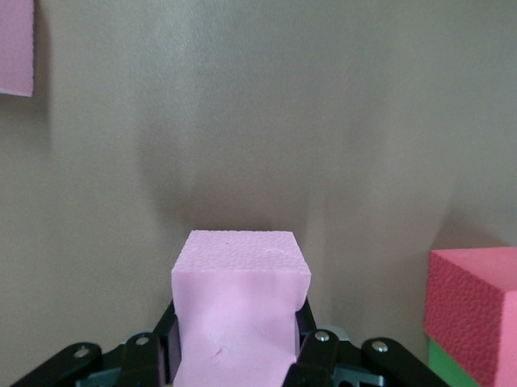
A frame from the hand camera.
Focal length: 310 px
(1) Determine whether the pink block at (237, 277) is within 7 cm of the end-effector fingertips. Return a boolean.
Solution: true
